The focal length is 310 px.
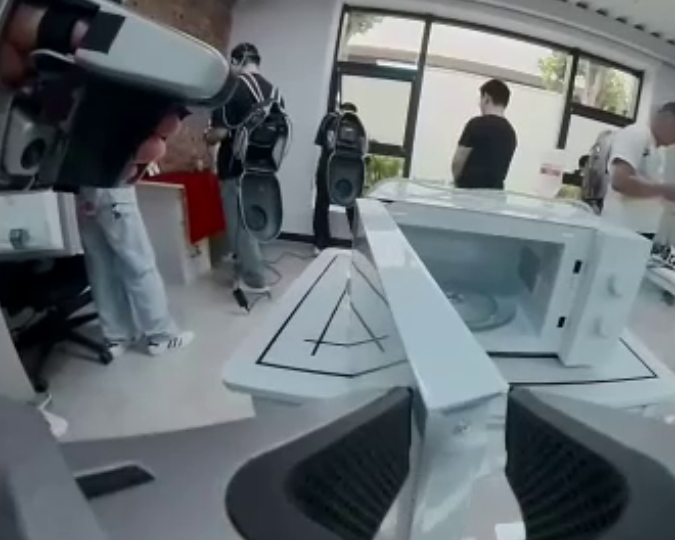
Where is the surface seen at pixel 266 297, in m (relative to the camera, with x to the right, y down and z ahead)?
(-0.526, 0.204, 2.452)

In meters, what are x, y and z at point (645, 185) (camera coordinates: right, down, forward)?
(1.411, -0.398, 0.932)

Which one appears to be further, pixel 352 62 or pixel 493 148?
pixel 352 62

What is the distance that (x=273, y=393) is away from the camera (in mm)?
466

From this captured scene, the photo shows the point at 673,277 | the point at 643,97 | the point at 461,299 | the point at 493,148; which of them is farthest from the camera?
the point at 643,97

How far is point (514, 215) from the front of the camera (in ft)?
1.306

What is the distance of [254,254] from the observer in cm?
231.2

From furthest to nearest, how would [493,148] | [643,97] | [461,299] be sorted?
1. [643,97]
2. [493,148]
3. [461,299]

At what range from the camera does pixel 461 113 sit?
2872 mm

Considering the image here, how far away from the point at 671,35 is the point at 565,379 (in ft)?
12.845

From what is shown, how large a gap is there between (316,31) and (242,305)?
267.8 centimetres

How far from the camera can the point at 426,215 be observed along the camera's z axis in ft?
1.411

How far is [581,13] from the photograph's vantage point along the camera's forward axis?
176.0cm

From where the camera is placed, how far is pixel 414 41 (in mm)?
2735

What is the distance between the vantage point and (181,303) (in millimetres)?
2343

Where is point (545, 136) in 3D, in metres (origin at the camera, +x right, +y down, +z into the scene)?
(2.183, -1.507, 2.667)

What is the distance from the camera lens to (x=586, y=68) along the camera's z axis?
7.231 feet

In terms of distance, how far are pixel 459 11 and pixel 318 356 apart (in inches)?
134.34

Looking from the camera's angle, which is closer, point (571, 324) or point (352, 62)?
point (571, 324)

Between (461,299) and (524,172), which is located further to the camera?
(524,172)

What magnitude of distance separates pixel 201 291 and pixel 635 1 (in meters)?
4.427

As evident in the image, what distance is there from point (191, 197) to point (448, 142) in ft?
8.211

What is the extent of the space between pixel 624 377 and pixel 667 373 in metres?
0.121
